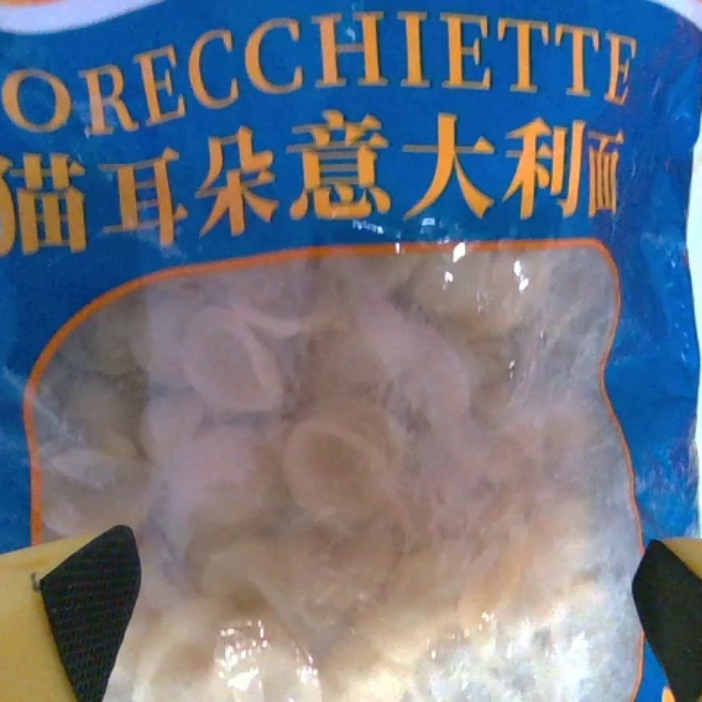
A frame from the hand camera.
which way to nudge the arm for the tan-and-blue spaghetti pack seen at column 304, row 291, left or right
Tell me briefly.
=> It's left for the tan-and-blue spaghetti pack.
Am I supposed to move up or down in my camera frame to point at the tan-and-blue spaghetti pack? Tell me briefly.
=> Camera frame says up.
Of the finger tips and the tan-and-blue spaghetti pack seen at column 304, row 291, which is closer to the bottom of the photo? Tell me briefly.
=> The finger tips are nearer the bottom of the photo than the tan-and-blue spaghetti pack seen at column 304, row 291.
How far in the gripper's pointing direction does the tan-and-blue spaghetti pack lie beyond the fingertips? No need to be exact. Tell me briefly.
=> It's 1 in.
